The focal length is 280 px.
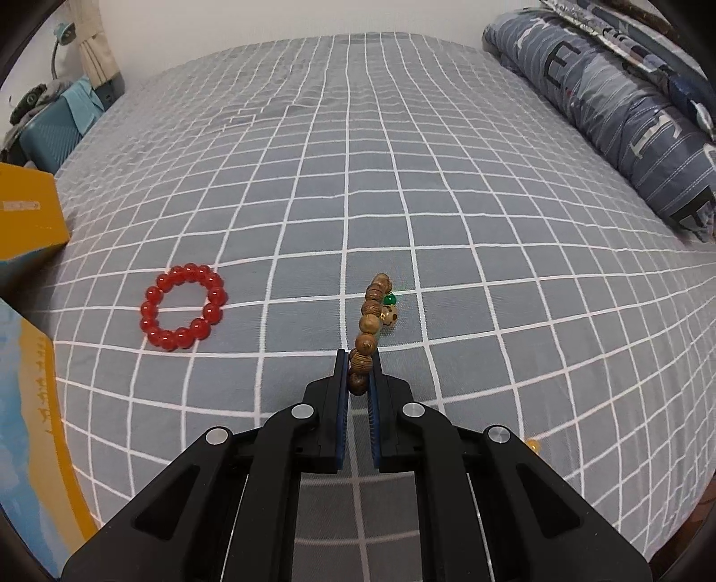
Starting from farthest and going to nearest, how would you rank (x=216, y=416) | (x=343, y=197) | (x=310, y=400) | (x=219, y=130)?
(x=219, y=130), (x=343, y=197), (x=216, y=416), (x=310, y=400)

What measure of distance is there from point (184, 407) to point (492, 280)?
8.81 inches

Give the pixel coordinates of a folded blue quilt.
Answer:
[604, 112]

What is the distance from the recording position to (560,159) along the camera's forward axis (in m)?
0.319

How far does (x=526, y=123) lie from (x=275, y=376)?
23.39 inches

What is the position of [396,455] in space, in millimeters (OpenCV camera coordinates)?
(11, 42, 62)

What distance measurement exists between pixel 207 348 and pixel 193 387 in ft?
0.088

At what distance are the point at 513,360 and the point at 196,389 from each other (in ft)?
0.652

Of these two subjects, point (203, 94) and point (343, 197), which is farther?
point (203, 94)

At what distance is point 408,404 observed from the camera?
0.254 ft

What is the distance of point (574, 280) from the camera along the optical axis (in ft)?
0.604

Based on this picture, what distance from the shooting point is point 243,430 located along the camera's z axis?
13.0cm

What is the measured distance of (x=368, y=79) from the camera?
0.461m

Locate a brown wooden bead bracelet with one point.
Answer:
(372, 320)

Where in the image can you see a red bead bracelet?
[181, 312]

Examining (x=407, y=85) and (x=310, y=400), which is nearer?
(x=310, y=400)

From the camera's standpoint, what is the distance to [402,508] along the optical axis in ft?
0.358

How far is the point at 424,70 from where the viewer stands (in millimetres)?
500

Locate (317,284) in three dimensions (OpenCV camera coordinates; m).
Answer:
(-0.025, -0.007, 0.182)

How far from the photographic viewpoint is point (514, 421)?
13.1 cm
